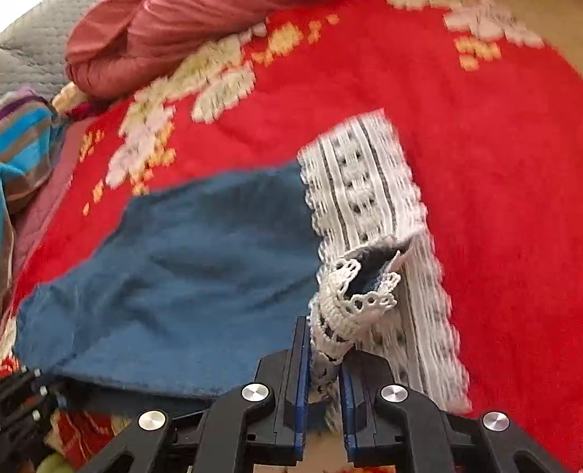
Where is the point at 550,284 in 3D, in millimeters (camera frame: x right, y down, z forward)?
(128, 23, 128)

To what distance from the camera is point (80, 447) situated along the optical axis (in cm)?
22.8

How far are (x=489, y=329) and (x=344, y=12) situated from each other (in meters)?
0.466

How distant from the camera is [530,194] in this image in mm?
156

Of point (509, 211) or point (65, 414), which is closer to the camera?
point (509, 211)

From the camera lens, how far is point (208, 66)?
0.528 meters

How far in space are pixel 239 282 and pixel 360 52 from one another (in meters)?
0.289

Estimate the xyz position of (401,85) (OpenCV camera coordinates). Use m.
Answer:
(0.097, -0.138, 0.266)

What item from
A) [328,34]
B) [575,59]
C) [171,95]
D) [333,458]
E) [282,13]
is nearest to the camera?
[333,458]

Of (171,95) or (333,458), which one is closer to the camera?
(333,458)

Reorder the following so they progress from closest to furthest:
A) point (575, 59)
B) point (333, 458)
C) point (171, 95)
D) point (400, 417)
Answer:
point (400, 417), point (333, 458), point (575, 59), point (171, 95)

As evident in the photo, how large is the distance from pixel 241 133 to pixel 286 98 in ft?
0.211

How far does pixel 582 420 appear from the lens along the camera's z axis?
0.286 feet

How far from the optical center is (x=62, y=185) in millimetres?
673

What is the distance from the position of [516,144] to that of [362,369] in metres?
0.184

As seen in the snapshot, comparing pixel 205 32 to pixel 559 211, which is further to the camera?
pixel 205 32

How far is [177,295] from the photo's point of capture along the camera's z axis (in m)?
0.254

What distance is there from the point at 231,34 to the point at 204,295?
0.533 m

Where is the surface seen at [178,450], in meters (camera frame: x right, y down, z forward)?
(-0.028, 0.049, 0.062)

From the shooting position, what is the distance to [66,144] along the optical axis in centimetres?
71.1

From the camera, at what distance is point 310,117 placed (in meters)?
0.312

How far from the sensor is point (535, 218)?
0.484 feet

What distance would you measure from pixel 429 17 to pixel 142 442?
0.446 meters
